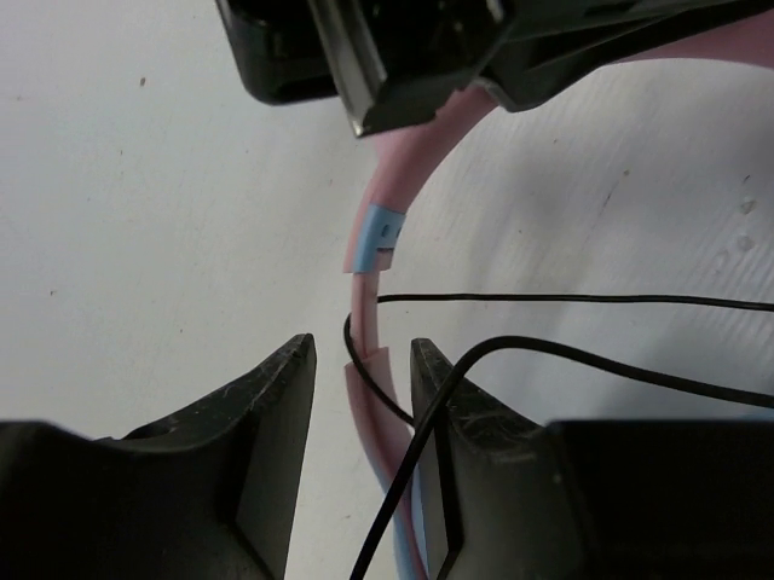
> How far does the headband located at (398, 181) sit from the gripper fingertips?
52 mm.
